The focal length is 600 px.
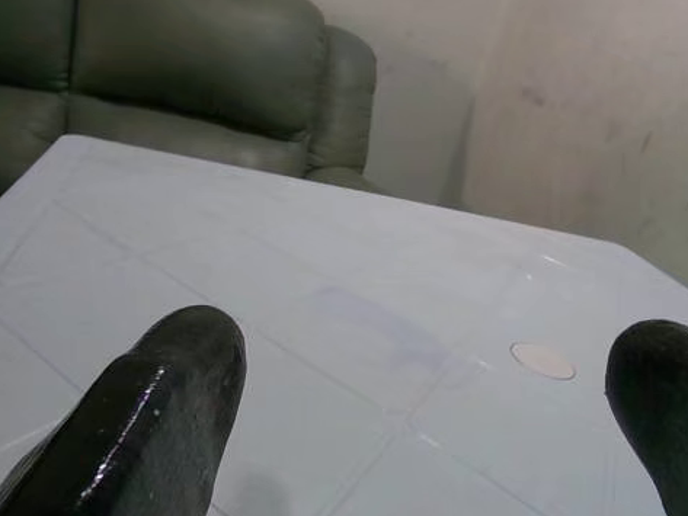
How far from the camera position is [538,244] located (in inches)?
28.90

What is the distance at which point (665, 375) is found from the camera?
0.08 metres

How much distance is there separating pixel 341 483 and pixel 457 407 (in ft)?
0.34

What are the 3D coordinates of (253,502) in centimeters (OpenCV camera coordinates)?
(-3.5, 9.5, 22.5)

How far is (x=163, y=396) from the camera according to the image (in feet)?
0.23

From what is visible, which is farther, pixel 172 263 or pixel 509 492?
pixel 172 263

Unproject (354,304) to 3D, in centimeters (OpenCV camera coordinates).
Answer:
(0.8, 3.4, 42.3)

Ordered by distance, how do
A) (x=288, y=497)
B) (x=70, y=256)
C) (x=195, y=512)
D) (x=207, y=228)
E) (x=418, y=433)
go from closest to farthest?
(x=195, y=512) → (x=288, y=497) → (x=418, y=433) → (x=70, y=256) → (x=207, y=228)

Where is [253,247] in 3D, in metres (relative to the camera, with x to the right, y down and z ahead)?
(-0.071, -0.008, 0.475)

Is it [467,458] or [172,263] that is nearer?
[467,458]

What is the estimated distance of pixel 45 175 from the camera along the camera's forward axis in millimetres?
503

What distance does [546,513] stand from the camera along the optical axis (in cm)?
26.0

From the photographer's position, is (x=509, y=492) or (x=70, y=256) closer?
(x=509, y=492)

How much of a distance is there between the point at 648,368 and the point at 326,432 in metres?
0.21

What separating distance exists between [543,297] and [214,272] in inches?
12.48

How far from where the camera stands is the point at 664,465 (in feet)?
0.27

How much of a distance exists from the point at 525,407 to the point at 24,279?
30.1 cm

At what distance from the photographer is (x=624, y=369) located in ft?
0.30

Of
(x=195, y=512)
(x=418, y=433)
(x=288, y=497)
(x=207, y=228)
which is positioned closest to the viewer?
(x=195, y=512)

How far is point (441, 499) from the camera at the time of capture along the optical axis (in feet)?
0.83

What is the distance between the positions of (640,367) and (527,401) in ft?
0.93

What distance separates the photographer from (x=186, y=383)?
75 mm

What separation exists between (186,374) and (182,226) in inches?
16.42
